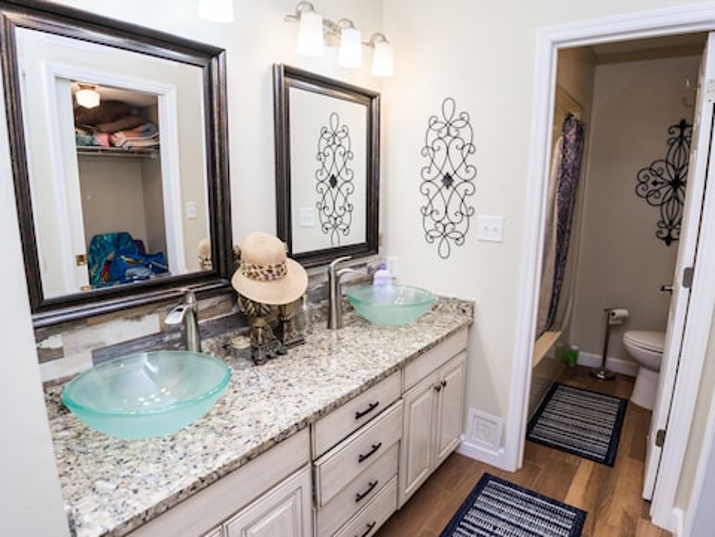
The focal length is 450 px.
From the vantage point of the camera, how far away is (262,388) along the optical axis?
1.42 meters

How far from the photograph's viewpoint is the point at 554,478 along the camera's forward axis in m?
2.30

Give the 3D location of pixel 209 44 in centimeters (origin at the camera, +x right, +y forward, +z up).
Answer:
(-50, 152, 76)

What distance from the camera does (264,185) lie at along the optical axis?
1.81 meters

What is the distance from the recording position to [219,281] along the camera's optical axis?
1650 millimetres

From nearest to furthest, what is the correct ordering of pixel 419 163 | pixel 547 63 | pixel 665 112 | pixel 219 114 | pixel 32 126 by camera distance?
pixel 32 126 → pixel 219 114 → pixel 547 63 → pixel 419 163 → pixel 665 112

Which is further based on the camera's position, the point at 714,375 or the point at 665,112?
the point at 665,112

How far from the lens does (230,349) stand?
165cm

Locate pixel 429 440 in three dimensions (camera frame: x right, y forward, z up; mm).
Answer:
(334, 2066, -795)

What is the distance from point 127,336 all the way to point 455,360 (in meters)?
1.47

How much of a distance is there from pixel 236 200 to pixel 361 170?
0.81m

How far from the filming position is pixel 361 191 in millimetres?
2320

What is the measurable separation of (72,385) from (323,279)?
1171 mm

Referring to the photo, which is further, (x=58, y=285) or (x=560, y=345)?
(x=560, y=345)

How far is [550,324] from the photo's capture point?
133 inches

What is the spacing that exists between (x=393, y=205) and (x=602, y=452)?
1.82 metres

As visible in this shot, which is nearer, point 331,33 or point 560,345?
point 331,33

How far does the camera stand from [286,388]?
1.43 metres

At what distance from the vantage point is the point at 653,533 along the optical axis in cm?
195

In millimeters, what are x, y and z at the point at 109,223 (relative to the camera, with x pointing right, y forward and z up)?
(-749, 1350, 137)

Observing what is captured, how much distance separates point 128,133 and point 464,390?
1.93m

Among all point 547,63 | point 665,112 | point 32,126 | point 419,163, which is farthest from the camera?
point 665,112

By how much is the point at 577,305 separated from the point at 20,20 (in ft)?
12.8
